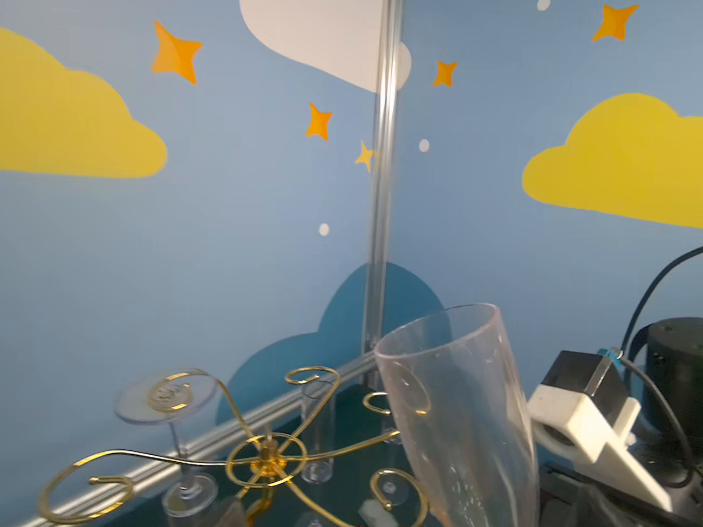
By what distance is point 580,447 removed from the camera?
147 millimetres

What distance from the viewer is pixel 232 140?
626 mm

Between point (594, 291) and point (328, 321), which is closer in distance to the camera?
point (594, 291)

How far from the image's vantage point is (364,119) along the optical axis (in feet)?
2.713

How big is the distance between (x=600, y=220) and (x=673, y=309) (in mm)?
181

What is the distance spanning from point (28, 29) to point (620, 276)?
2.750ft

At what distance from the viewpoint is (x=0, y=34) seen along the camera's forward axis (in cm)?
44.4

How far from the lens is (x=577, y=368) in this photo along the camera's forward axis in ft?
0.543

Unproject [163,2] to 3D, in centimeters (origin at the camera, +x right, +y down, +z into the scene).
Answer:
(-22.7, -30.1, 53.5)

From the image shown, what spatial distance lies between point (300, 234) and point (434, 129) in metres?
0.356

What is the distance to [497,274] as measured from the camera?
0.730 m

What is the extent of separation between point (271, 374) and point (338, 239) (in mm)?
303

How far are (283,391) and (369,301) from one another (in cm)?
29.6

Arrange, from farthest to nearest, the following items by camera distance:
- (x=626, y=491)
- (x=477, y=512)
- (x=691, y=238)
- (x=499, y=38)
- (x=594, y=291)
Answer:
1. (x=499, y=38)
2. (x=594, y=291)
3. (x=691, y=238)
4. (x=626, y=491)
5. (x=477, y=512)

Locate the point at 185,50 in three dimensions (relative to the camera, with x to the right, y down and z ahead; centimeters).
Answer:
(-21.4, -26.2, 56.1)

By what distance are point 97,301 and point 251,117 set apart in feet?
1.096

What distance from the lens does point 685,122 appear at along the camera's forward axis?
50.1 centimetres

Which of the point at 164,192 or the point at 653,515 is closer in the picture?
the point at 653,515

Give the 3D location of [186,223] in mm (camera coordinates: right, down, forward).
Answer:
(-240, -51, 599)

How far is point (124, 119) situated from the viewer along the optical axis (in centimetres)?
52.4

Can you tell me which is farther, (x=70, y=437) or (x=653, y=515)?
(x=70, y=437)

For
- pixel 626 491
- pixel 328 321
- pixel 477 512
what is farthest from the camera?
pixel 328 321

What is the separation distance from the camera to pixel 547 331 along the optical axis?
0.666 metres
